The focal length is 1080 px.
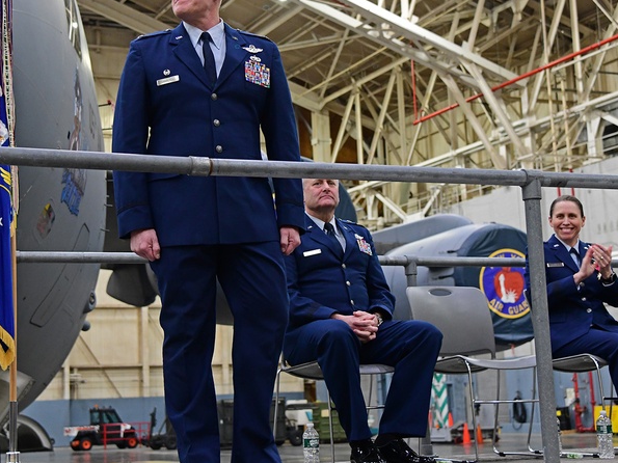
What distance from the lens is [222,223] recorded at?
335 centimetres

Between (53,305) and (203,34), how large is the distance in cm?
224

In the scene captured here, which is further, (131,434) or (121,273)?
(131,434)

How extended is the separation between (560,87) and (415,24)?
10.6 ft

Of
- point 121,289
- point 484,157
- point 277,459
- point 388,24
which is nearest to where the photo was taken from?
point 277,459

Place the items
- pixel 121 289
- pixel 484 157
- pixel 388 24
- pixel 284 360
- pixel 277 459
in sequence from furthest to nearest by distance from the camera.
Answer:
pixel 484 157 → pixel 388 24 → pixel 121 289 → pixel 284 360 → pixel 277 459

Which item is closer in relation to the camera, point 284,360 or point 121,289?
point 284,360

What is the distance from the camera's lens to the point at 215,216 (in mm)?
3356

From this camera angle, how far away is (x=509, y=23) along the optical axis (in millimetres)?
22919

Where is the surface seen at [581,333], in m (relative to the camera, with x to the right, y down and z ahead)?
(1.29, 0.48, 5.23)

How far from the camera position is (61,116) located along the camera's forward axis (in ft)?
16.5

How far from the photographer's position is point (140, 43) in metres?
3.51

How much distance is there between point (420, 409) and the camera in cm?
425

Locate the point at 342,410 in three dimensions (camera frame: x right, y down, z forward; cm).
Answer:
(13, 70, 428)

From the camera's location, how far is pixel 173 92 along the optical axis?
3.47m

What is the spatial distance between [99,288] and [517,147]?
13.0 meters

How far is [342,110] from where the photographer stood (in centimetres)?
2749

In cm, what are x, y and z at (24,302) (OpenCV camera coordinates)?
(-136, 34, 507)

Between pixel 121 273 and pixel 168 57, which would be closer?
pixel 168 57

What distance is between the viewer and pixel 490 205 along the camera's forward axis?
21184mm

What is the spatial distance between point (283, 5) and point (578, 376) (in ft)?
29.5

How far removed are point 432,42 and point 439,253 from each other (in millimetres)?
8502

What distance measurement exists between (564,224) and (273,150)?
7.33ft
